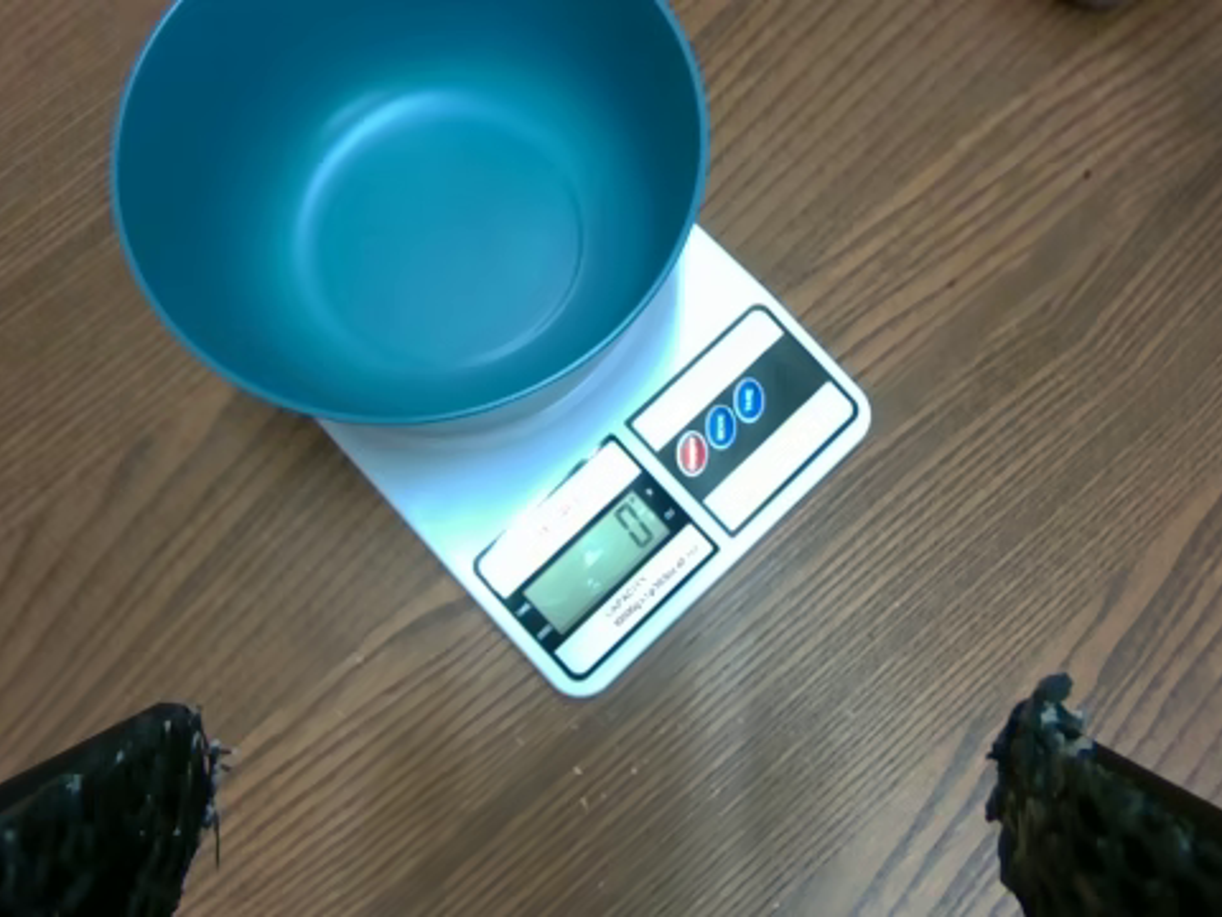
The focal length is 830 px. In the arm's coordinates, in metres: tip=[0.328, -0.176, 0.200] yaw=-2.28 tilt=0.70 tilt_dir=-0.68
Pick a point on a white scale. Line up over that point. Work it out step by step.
White scale: pixel (589, 505)
Spot straight below the gripper: (619, 696)
Offset right in the image ≈ -0.011 m
Offset up in the image ≈ 0.065 m
Image right, in the arm's axes = (cos(yaw), sin(yaw)) = (cos(-2.28), sin(-2.28)) = (-0.651, -0.759)
Image up, in the arm's axes = (-sin(yaw), cos(yaw)) = (0.759, -0.651)
Move = offset right × image right + offset up × image up = -0.011 × (-0.651, -0.759) + 0.065 × (0.759, -0.651) = (0.056, -0.034) m
New position = tip + move = (0.328, -0.176) + (0.056, -0.034) = (0.384, -0.210) m
Length of the move = √(0.056² + (-0.034)²) = 0.066 m
Lined up before the move (within 0.02 m)? 0.066 ≥ 0.02, so no
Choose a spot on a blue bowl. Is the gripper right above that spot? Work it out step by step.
Blue bowl: pixel (408, 166)
Spot straight below the gripper: (619, 696)
Offset right in the image ≈ -0.077 m
Offset up in the image ≈ 0.184 m
Image right, in the arm's axes = (cos(yaw), sin(yaw)) = (cos(-2.28), sin(-2.28)) = (-0.651, -0.759)
Image up, in the arm's axes = (-sin(yaw), cos(yaw)) = (0.759, -0.651)
Move = offset right × image right + offset up × image up = -0.077 × (-0.651, -0.759) + 0.184 × (0.759, -0.651) = (0.190, -0.061) m
New position = tip + move = (0.328, -0.176) + (0.190, -0.061) = (0.518, -0.237) m
Length of the move = √(0.190² + (-0.061)²) = 0.200 m
Lined up (within 0.02 m)? 0.200 ≥ 0.02, so no
